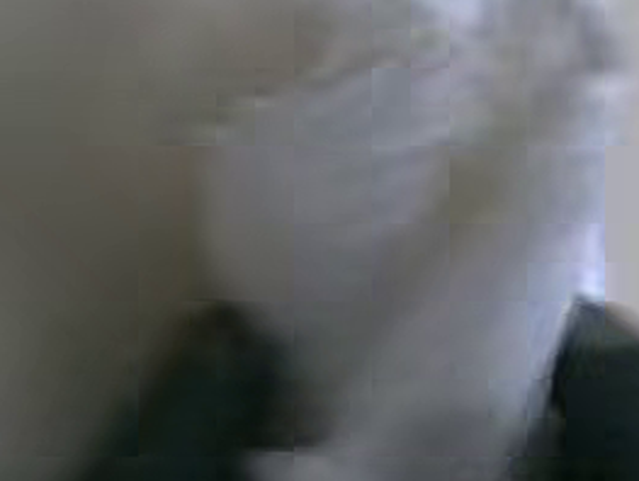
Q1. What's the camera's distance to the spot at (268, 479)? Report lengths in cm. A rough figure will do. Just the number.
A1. 7

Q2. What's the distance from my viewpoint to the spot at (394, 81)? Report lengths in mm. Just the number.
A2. 75

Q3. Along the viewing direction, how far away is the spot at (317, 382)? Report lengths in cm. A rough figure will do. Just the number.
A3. 8

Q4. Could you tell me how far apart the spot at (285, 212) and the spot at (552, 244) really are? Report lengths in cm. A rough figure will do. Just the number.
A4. 2

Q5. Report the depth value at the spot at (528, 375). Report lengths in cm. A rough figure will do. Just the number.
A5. 7

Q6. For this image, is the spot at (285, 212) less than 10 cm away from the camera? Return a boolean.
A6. True

